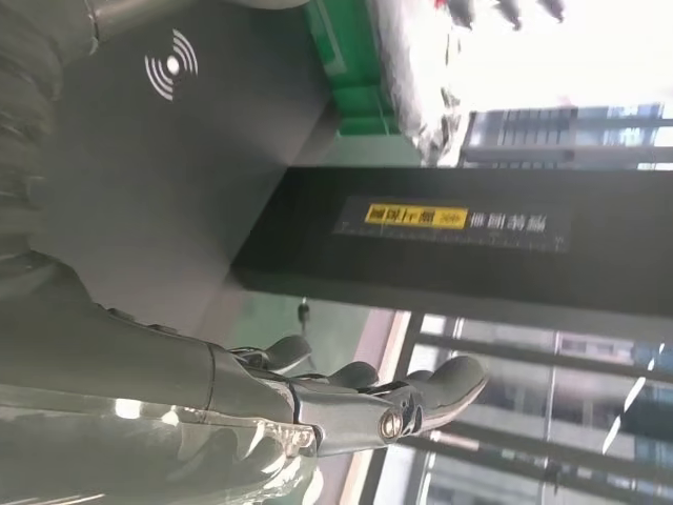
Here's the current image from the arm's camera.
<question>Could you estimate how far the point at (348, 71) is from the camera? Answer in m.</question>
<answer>roughly 0.579 m</answer>
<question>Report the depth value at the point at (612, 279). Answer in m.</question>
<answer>roughly 0.309 m</answer>
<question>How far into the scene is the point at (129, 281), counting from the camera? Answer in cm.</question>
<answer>roughly 34.4 cm</answer>
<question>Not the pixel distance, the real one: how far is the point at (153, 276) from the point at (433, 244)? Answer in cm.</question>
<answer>roughly 22.8 cm</answer>
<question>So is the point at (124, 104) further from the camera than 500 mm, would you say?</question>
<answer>no</answer>
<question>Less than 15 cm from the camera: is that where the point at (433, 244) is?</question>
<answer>no</answer>
